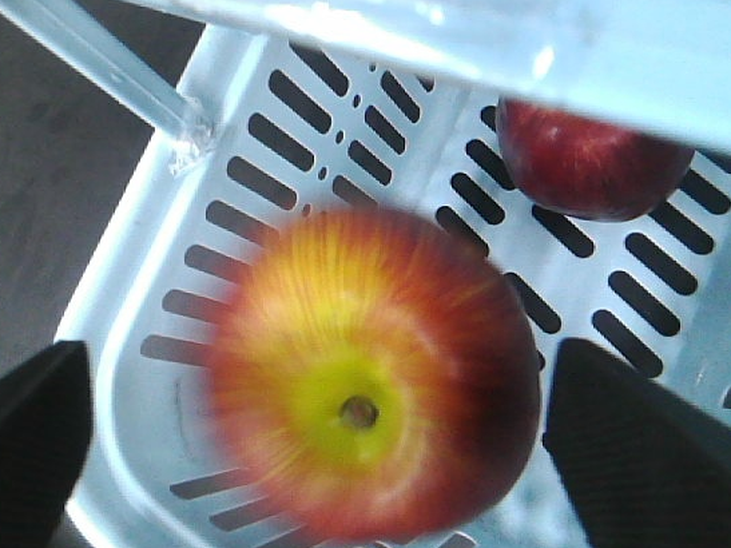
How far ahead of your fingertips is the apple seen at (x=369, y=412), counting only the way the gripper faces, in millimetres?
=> 17 millimetres ahead.
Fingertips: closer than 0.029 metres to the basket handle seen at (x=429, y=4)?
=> no
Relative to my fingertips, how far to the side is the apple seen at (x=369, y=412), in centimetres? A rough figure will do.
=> Looks like 1 centimetre to the right.
